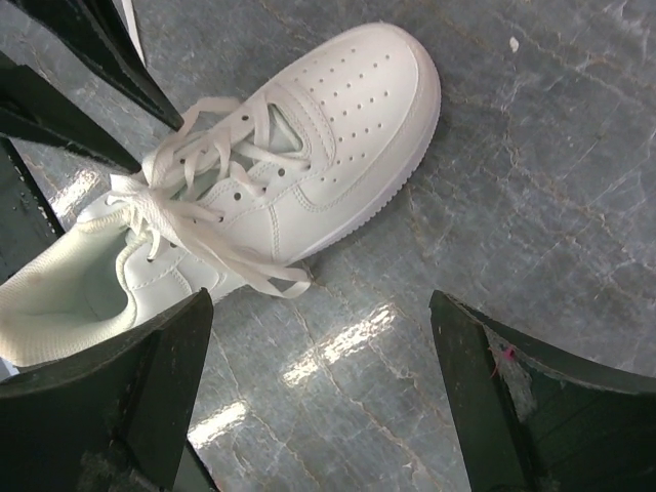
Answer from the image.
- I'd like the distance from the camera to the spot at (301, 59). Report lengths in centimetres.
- 21.1 centimetres
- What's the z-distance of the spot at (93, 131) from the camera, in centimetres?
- 18.1 centimetres
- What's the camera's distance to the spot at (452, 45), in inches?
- 9.6 inches
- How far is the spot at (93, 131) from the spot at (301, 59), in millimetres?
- 108 millimetres
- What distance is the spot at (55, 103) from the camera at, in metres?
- 0.169 metres
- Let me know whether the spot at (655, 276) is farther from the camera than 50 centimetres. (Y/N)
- N
